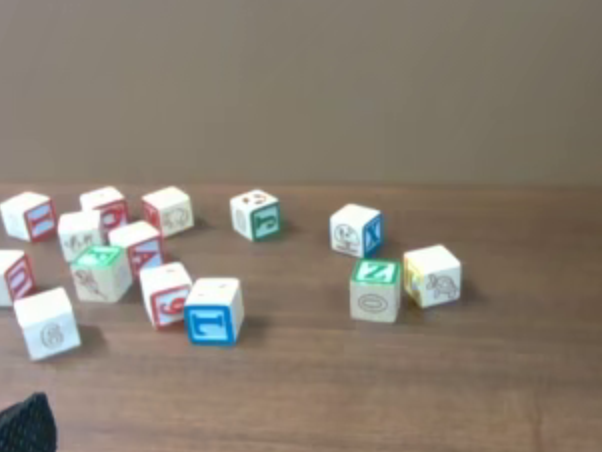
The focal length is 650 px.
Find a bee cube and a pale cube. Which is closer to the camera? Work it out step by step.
Bee cube: pixel (431, 265), depth ≈ 44.8 cm
Pale cube: pixel (45, 311), depth ≈ 40.2 cm
Depths: 40.2 < 44.8
Closer: pale cube
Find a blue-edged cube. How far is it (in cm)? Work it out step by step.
Position in the image: (213, 303)
Endpoints: (214, 279), (214, 345)
Size in pixels = 345 - 279 = 66 px
True size ≈ 4.2 cm
Depth = focal length * true size / size in pixels = 650 * 4.2 / 66 = 41.4 cm
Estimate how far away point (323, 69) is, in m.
0.60
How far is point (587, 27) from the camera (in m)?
0.56
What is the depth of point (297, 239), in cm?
54.5
